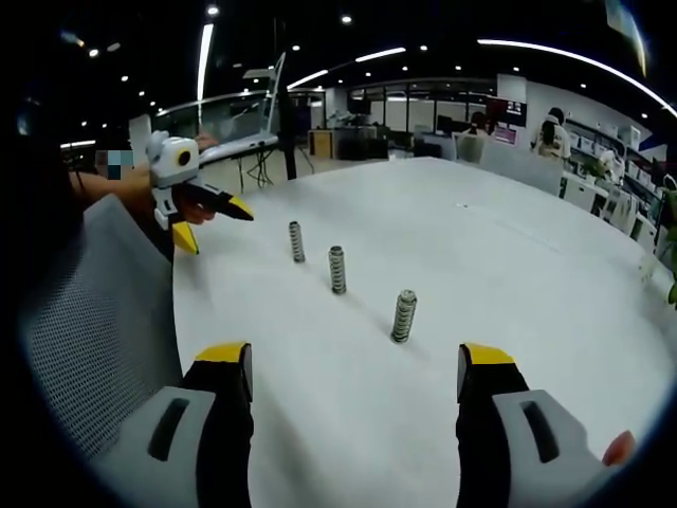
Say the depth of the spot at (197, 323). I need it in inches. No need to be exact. I'd say 8 inches.
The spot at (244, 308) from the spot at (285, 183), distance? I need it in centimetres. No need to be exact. I'd say 56 centimetres.
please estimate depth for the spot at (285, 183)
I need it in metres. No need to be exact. Looks like 0.70 metres.
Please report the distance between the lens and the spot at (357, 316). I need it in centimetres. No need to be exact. It's 23 centimetres away.
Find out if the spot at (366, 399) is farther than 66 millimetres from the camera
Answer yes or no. yes
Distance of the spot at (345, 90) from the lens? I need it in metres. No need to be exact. The spot at (345, 90) sits about 4.95 metres away.
